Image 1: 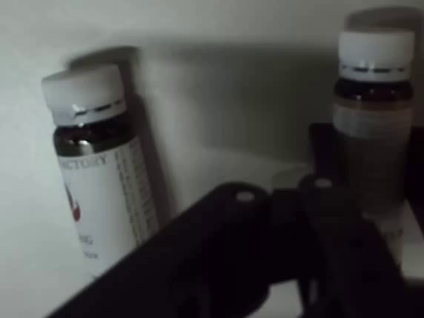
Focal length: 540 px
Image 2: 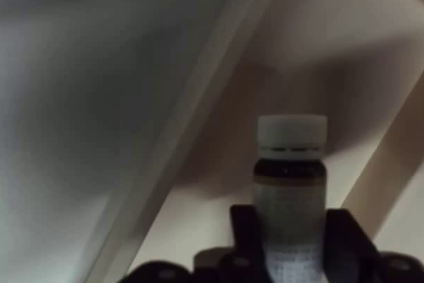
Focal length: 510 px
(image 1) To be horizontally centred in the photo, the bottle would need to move right.
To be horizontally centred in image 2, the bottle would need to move left.
